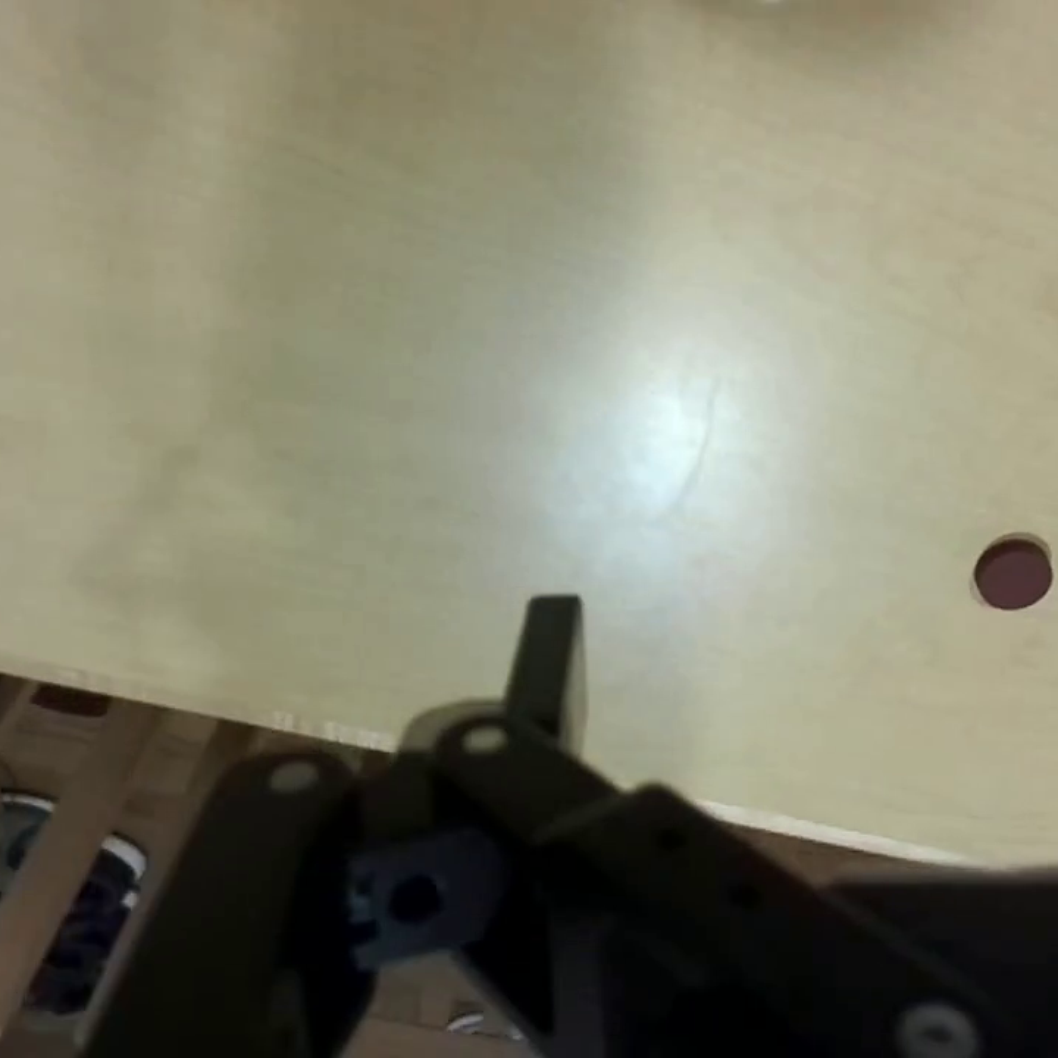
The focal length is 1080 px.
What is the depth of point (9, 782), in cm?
178.0
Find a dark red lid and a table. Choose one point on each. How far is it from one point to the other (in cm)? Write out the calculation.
Dark red lid: at (1011, 572), depth ≈ 58.5 cm
Table: at (363, 485), depth ≈ 56.5 cm
Offset in the image plane ≈ 34.9 cm
Depth offset = 58.5 − 56.5 = 2.0 cm
Distance = √(offset in the image plane² + depth offset²) = √(34.9² + 2.0²) = 35.0 cm
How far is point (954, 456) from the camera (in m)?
0.553
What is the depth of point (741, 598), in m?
0.601
